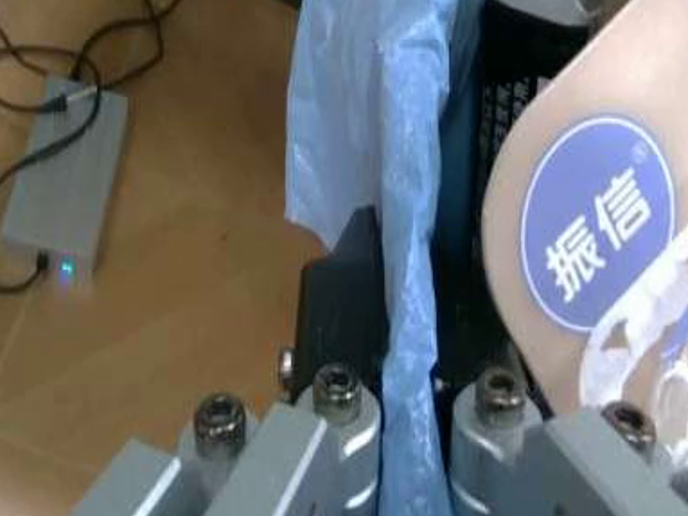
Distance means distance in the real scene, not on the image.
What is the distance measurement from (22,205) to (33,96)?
193mm

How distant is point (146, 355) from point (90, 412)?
0.10m

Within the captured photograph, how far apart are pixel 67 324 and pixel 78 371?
60mm

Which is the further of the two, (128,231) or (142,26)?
(142,26)

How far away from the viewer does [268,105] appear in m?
1.18

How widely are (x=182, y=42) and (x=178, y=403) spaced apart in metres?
0.56

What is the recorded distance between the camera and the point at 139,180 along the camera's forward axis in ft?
3.36

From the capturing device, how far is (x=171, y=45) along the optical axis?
1.15m

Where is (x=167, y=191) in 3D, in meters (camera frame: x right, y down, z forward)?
(-0.312, -0.089, 1.036)

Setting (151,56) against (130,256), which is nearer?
(130,256)

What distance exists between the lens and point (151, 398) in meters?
0.90

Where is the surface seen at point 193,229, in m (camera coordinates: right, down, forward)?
(-0.264, -0.038, 1.026)

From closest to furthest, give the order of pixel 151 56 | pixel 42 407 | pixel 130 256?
pixel 42 407, pixel 130 256, pixel 151 56

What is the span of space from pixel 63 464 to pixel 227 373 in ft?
0.84

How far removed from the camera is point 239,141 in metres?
1.13

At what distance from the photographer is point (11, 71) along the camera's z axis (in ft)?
3.33

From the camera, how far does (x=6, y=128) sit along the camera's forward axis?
972mm

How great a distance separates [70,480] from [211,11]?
0.75 meters

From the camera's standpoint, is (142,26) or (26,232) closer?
(26,232)

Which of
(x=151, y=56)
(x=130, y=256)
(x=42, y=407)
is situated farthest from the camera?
(x=151, y=56)

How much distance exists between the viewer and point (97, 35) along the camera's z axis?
3.613 ft

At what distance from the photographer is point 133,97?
1.08 metres

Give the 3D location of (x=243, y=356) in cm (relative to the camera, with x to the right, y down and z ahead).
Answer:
(-16.6, 12.3, 97.5)
